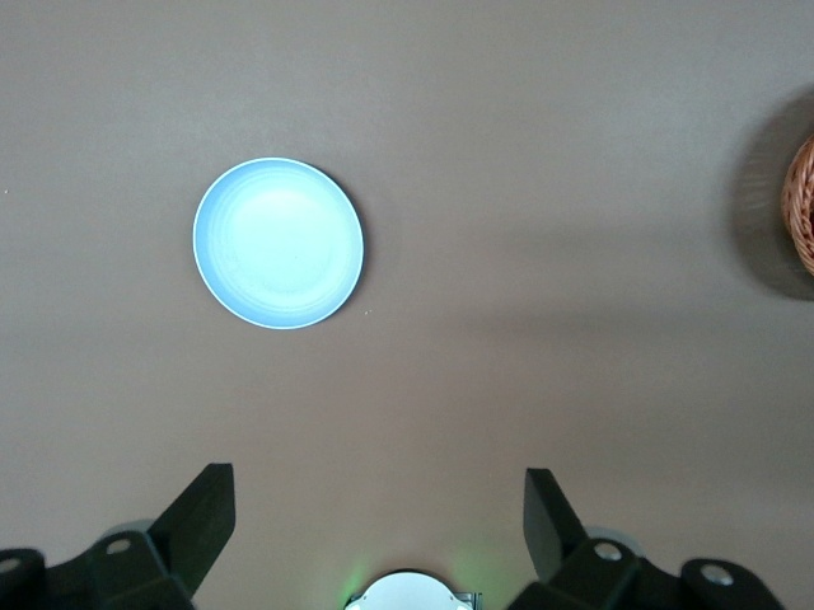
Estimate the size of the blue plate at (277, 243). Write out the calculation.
Actual size ≈ 20.0 cm
Edge pixels: (278, 158), (278, 329)
Size in the image = 329 − 158 = 171 px
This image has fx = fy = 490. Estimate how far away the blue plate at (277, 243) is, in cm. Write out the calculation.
Distance = focal length × actual size / size in the image = 490 × 20.0 / 171 = 57.3 cm
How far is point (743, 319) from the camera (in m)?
0.602
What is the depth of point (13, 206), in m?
0.589
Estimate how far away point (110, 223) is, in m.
0.591
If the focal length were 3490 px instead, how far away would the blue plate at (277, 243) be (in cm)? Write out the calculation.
Distance = focal length × actual size / size in the image = 3490 × 20.0 / 171 = 408.2 cm
